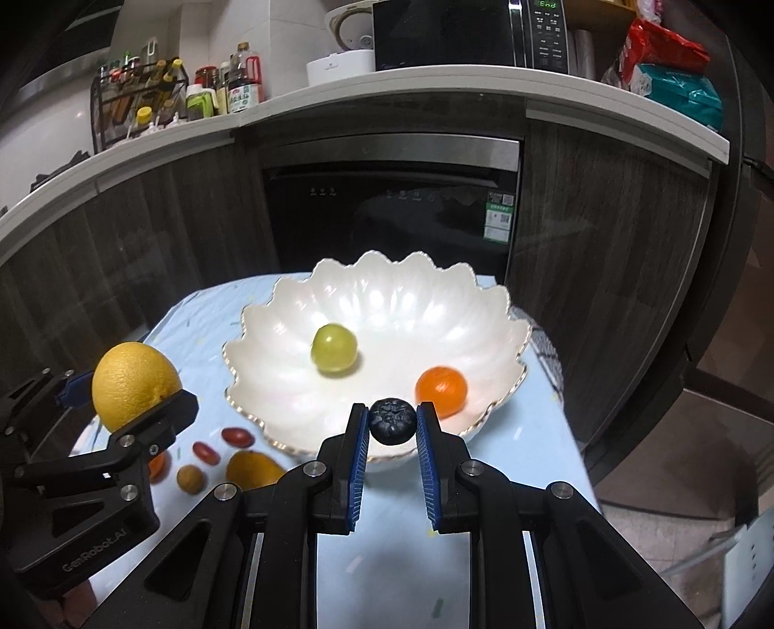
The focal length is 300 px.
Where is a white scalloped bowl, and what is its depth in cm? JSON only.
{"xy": [290, 358], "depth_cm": 31.2}
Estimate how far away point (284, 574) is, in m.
0.040
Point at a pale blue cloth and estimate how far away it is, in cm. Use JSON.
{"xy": [203, 329], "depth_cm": 37.6}
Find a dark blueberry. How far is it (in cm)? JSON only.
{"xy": [393, 420], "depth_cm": 11.5}
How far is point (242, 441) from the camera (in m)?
0.234
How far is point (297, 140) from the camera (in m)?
0.517
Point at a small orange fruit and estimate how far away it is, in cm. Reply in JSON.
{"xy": [441, 391], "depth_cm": 23.5}
